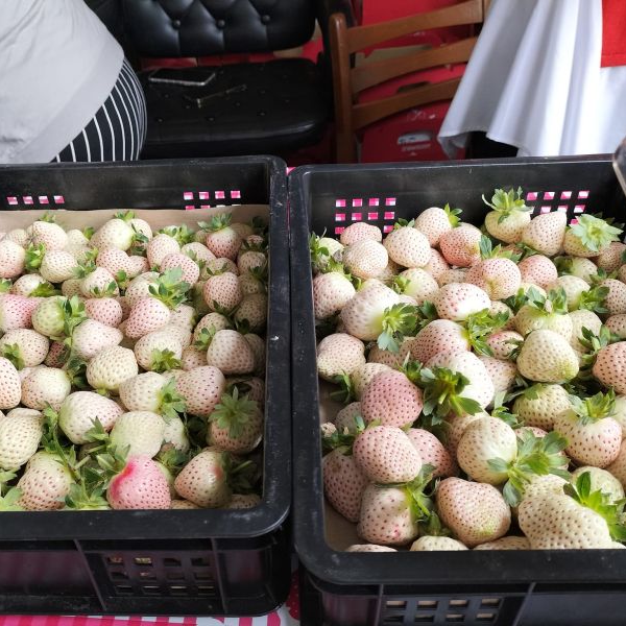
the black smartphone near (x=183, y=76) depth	2.0 m
